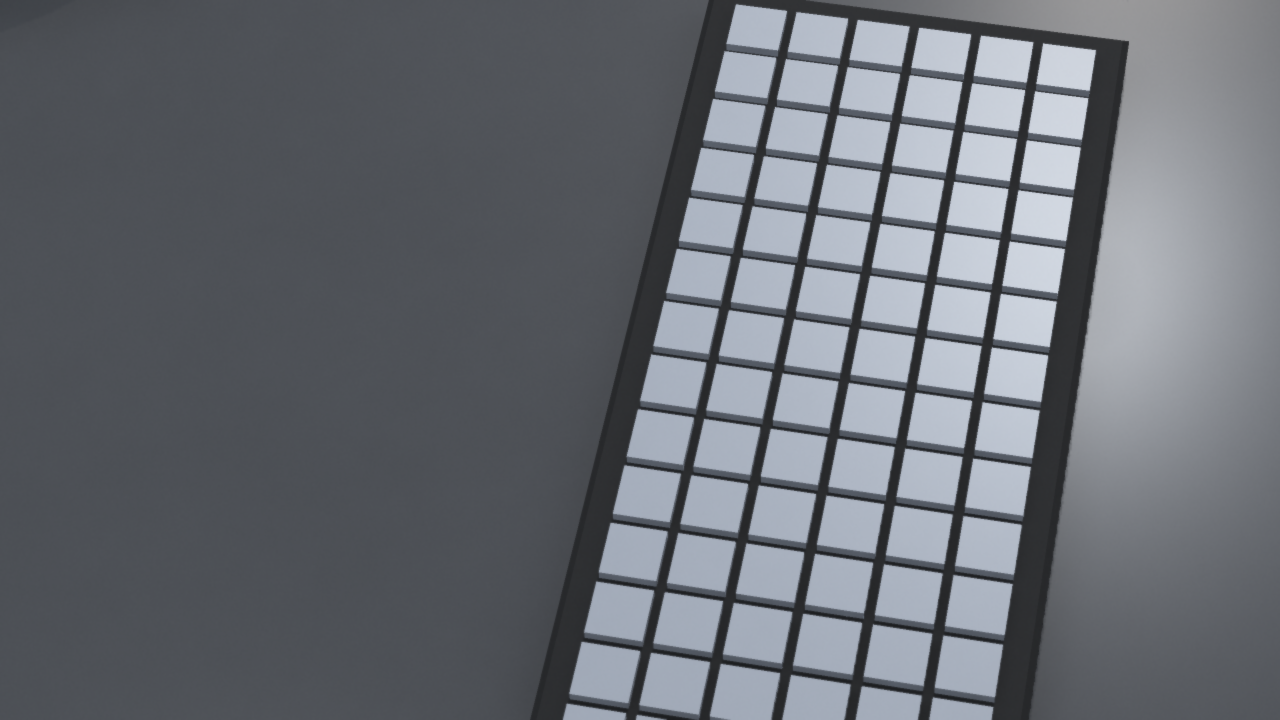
**what is distance of the spot at pixel <917, 112> to the camera**
Roughly 937 mm.

**I'd like the distance from the camera to the spot at pixel <758, 60>.**
Roughly 950 mm.

**What distance separates the keyboard at <845, 376> from the camera?**
Roughly 887 mm.

**Could you estimate how far the spot at pixel <657, 204> is from the camera?**
Roughly 942 mm.

**How far away does the spot at pixel <675, 589> sit from the point where this was shot?**
Roughly 850 mm.

**How far is the spot at pixel <440, 222> from where the picture was taken?**
Roughly 942 mm.

**How far does the camera sit from the spot at pixel <267, 548>?**
Roughly 879 mm.

**What's the depth to the spot at pixel <740, 249>?**
Roughly 914 mm.

